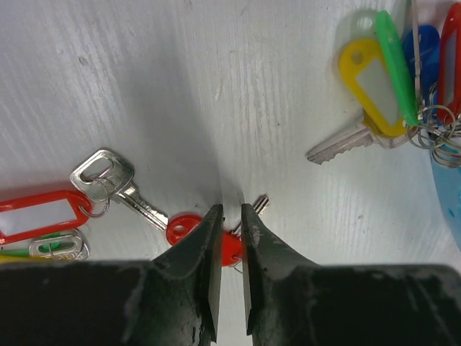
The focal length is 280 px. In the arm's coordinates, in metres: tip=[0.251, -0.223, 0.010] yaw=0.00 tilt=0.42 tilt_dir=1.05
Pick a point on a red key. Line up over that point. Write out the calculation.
Red key: pixel (181, 225)
Going straight down, the gripper lands at: (230, 207)
Error right in the image ≈ -0.026 m
Error up in the image ≈ -0.006 m
Image right, in the arm's axes = (cos(yaw), sin(yaw)) = (cos(0.00), sin(0.00)) = (1.000, 0.000)
Image up, in the arm's axes = (-sin(yaw), cos(yaw)) = (0.000, 1.000)
Move = error right × image right + error up × image up = -0.026 × (1.000, 0.000) + (-0.006) × (0.000, 1.000) = (-0.026, -0.006) m
Target = tip + move = (0.251, -0.223) + (-0.026, -0.006) = (0.225, -0.229) m
Length of the move = √((-0.026)² + (-0.006)²) = 0.027 m
Already lined up (within 0.02 m)? 0.027 ≥ 0.02, so no
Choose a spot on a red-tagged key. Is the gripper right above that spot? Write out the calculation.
Red-tagged key: pixel (37, 215)
Going straight down, the gripper lands at: (230, 207)
Error right in the image ≈ -0.086 m
Error up in the image ≈ 0.015 m (as if seen from straight overhead; perspective puts the point's pixel below the landing spot)
Image right, in the arm's axes = (cos(yaw), sin(yaw)) = (cos(0.00), sin(0.00)) = (1.000, 0.000)
Image up, in the arm's axes = (-sin(yaw), cos(yaw)) = (0.000, 1.000)
Move = error right × image right + error up × image up = -0.086 × (1.000, 0.000) + 0.015 × (0.000, 1.000) = (-0.086, 0.015) m
Target = tip + move = (0.251, -0.223) + (-0.086, 0.015) = (0.165, -0.208) m
Length of the move = √((-0.086)² + 0.015²) = 0.087 m
Lined up (within 0.02 m)? 0.087 ≥ 0.02, so no
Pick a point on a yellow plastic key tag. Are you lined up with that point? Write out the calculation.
Yellow plastic key tag: pixel (362, 65)
Going straight down, the gripper lands at: (230, 207)
Error right in the image ≈ 0.059 m
Error up in the image ≈ 0.070 m
Image right, in the arm's axes = (cos(yaw), sin(yaw)) = (cos(0.00), sin(0.00)) = (1.000, 0.000)
Image up, in the arm's axes = (-sin(yaw), cos(yaw)) = (0.000, 1.000)
Move = error right × image right + error up × image up = 0.059 × (1.000, 0.000) + 0.070 × (0.000, 1.000) = (0.059, 0.070) m
Target = tip + move = (0.251, -0.223) + (0.059, 0.070) = (0.310, -0.153) m
Length of the move = √(0.059² + 0.070²) = 0.092 m
Lined up (within 0.02 m)? 0.092 ≥ 0.02, so no
